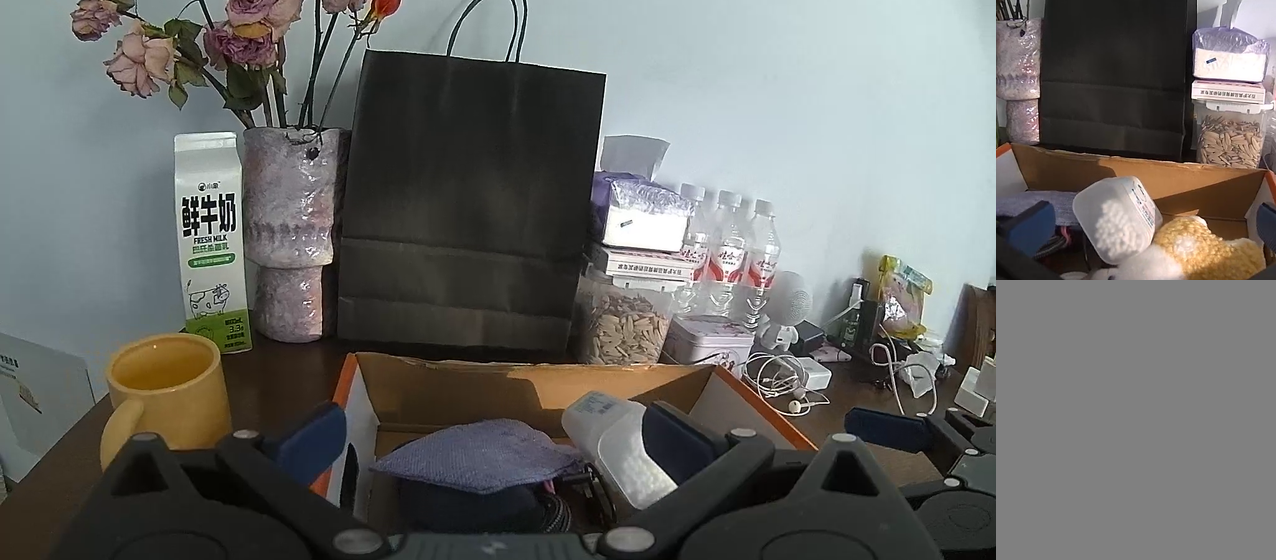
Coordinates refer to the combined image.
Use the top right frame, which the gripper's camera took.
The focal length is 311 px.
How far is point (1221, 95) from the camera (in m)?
0.395
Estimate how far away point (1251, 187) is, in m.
0.336
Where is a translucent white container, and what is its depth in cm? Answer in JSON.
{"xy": [1117, 220], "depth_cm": 23.1}
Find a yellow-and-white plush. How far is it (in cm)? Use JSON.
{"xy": [1198, 251], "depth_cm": 22.5}
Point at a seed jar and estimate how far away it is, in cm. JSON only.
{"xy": [1229, 139], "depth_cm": 44.5}
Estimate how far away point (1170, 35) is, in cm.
42.8
